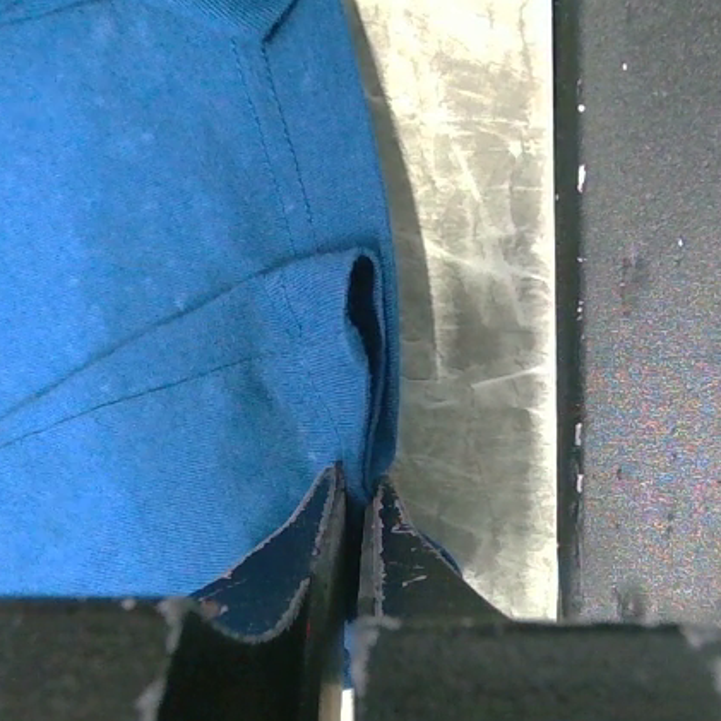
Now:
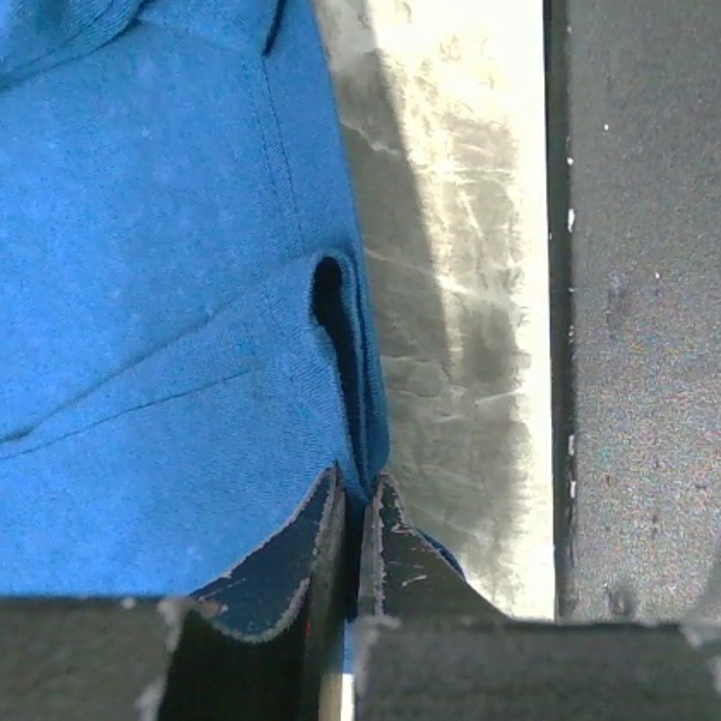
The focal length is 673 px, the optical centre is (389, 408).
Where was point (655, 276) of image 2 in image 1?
[677, 243]
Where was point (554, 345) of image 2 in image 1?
[560, 322]
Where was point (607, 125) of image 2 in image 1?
[625, 65]
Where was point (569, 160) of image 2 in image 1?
[580, 107]
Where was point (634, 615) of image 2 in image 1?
[644, 618]
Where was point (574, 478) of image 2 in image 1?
[581, 471]
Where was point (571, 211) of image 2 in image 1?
[581, 168]
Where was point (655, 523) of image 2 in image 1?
[670, 520]
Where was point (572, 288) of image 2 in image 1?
[581, 257]
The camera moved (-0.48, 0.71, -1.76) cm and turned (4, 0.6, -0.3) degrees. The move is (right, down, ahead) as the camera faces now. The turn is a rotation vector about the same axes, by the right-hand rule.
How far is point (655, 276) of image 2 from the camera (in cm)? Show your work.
Same point in image 1: (677, 243)
Lens distortion: small
With the camera's turn undone = (677, 243) rotated by (-4, -0.6, 0.3) degrees = (665, 294)
Shift in y = 294 - 276 = 18 px
Pixels from centre = 294 - 408 = -114 px
Depth = (focal length * move down - pixels from centre * move ahead) / shift = (673 * 0.71 - (-114) * (-1.76)) / 18 = (477.83 - 200.64) / 18 = 277.19 / 18 = 15.4 cm
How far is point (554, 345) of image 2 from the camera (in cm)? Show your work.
Same point in image 1: (560, 322)
Lens distortion: small
With the camera's turn undone = (560, 322) rotated by (-4, -0.6, 0.3) degrees = (552, 370)
Shift in y = 370 - 345 = 25 px
Pixels from centre = 370 - 408 = -38 px
Depth = (focal length * move down - pixels from centre * move ahead) / shift = (673 * 0.71 - (-38) * (-1.76)) / 25 = (477.83 - 66.88) / 25 = 410.95 / 25 = 16.4 cm
